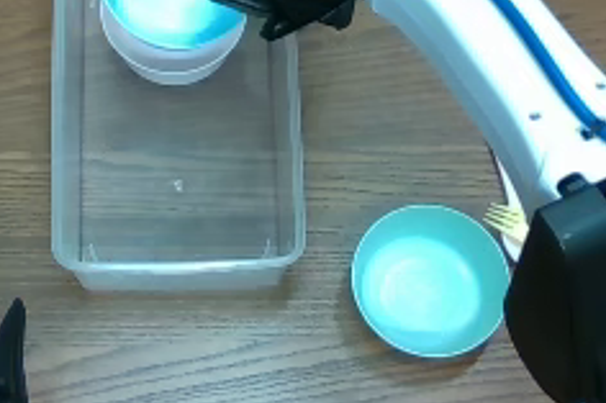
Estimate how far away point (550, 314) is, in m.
0.531
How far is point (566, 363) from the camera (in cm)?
53.8
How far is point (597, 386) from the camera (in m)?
0.537
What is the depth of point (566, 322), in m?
0.518
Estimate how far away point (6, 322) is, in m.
0.729
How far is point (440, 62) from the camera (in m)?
0.591
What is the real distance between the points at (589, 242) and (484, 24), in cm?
12.2
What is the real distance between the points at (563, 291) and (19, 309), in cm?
36.3
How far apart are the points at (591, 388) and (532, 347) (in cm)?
4.0
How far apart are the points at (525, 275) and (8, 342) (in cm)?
32.2
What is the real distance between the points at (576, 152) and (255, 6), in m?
0.315
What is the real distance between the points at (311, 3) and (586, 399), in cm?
34.6
